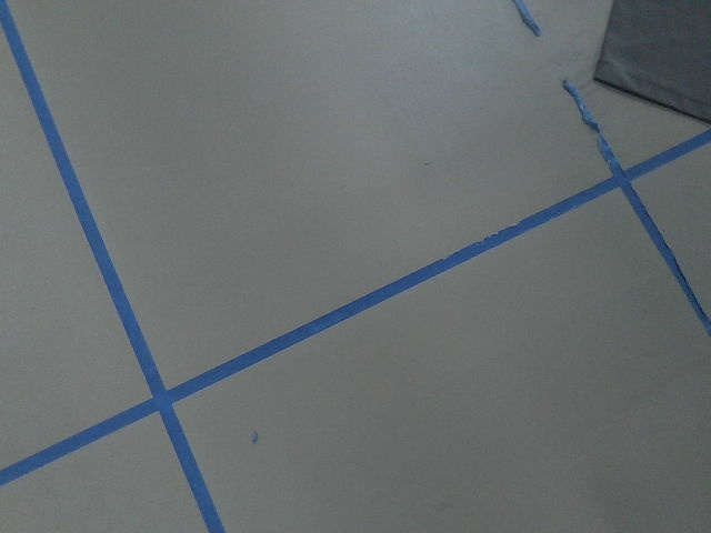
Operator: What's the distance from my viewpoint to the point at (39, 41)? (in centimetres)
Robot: 41.9 cm or so.
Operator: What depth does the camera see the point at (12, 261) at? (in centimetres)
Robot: I'd say 38.5 cm.
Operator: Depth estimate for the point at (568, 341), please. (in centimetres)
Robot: Close to 40.4 cm.
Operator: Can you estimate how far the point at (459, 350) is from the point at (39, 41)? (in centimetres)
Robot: I'd say 42.0 cm.
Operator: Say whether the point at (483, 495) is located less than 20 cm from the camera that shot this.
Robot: no
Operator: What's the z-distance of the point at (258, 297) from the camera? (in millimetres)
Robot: That's 394 mm.
